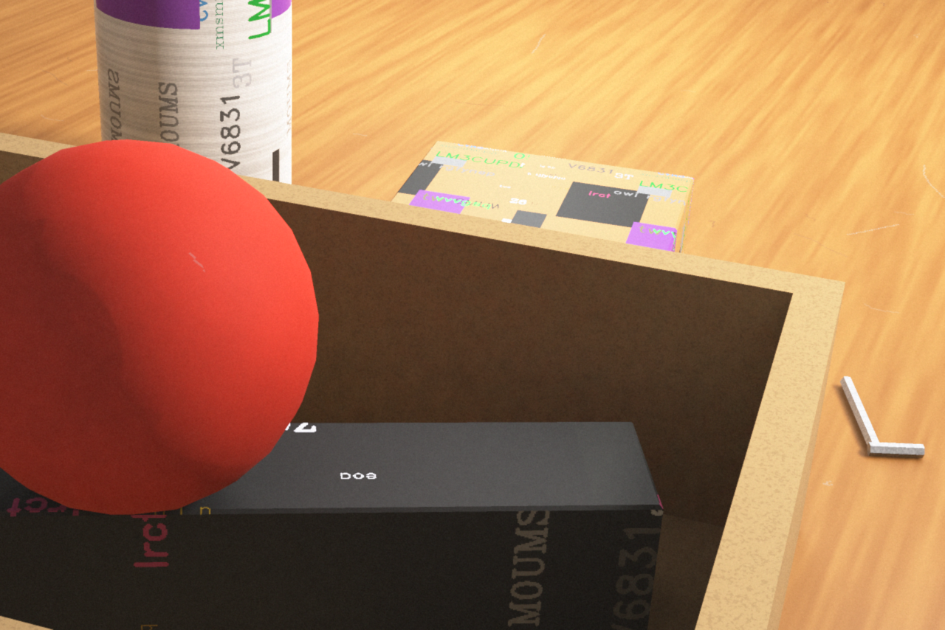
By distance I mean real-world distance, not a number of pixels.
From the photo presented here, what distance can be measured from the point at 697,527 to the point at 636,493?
7.4cm

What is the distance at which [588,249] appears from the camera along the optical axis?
40.1cm

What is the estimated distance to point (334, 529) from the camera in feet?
1.12

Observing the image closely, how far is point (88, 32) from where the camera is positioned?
2.528 ft

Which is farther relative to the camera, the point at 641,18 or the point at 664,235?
the point at 641,18

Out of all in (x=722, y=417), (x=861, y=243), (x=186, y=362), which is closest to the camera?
(x=186, y=362)

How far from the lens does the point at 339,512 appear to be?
0.34m

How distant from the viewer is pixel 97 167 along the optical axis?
11.94 inches

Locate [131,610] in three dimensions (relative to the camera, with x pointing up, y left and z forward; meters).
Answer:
(-0.065, 0.075, 0.346)

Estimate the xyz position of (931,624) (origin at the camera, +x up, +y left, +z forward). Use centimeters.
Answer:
(-7.8, -11.5, 39.3)

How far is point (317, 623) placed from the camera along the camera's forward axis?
0.35 meters

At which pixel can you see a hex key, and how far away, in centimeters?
[870,432], 46.7 centimeters

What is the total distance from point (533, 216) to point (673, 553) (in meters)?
0.12

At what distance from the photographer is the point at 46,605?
34.3 centimetres

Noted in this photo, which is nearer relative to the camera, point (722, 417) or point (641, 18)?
point (722, 417)

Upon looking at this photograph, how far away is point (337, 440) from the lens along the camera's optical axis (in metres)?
0.36

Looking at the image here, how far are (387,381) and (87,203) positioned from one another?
0.494 feet

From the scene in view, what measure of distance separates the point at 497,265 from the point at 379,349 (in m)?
0.04
